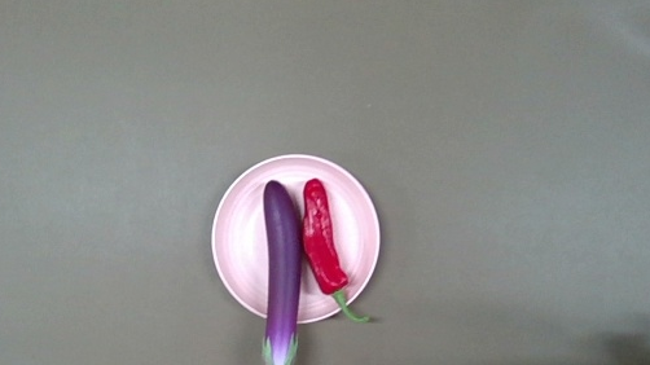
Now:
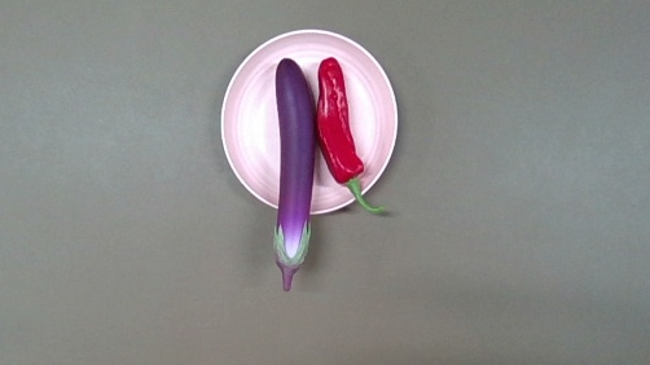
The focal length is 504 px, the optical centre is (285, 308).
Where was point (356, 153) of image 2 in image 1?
[340, 266]
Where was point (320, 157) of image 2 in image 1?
[307, 268]
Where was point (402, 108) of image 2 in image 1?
[383, 223]
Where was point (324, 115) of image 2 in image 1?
[309, 232]
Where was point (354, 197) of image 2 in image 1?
[339, 307]
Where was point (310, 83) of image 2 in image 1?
[295, 202]
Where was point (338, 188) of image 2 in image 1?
[324, 297]
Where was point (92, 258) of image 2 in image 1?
[88, 362]
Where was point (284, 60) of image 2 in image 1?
[271, 181]
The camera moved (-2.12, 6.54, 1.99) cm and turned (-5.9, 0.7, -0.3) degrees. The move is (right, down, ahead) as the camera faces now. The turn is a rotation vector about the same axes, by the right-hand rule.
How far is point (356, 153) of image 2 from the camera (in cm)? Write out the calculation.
Same point in image 1: (340, 266)
Lens distortion: small
Corrected for the turn = (340, 266) rotated by (5.9, -0.7, 0.3) degrees = (335, 213)
Disparity in y = 213 - 153 = 60 px
Pixels from centre = 213 - 308 = -95 px
Depth = (focal length × move down - pixels from centre × move ahead) / disparity = (504 × 6.54 - (-95) × 1.99) / 60 = (3296.16 - (-189.05)) / 60 = 3485.21 / 60 = 58.1 cm
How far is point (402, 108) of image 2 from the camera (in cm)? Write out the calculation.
Same point in image 1: (383, 223)
Lens distortion: small
Corrected for the turn = (383, 223) rotated by (5.9, -0.7, 0.3) degrees = (379, 169)
Disparity in y = 169 - 108 = 61 px
Pixels from centre = 169 - 308 = -139 px
Depth = (focal length × move down - pixels from centre × move ahead) / disparity = (504 × 6.54 - (-139) × 1.99) / 61 = (3296.16 - (-276.61)) / 61 = 3572.77 / 61 = 58.6 cm
